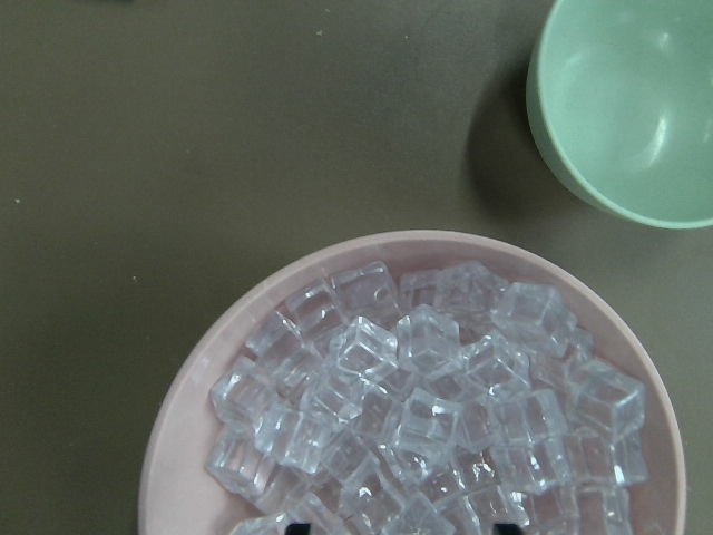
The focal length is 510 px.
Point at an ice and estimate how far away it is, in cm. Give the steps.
Location: (533, 317)
Endpoints: (503, 295), (570, 335)
Apparent span = sqrt((570 - 503)^2 + (335 - 295)^2) = 78 px
Real span ≈ 3.0 cm
Distance from the camera = focal length * real span / apparent span = 510 * 3.0 / 78 = 19.6 cm
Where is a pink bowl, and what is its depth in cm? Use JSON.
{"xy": [182, 502], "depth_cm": 21.5}
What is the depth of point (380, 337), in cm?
22.6
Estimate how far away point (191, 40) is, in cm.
27.0
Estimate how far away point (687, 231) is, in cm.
29.6
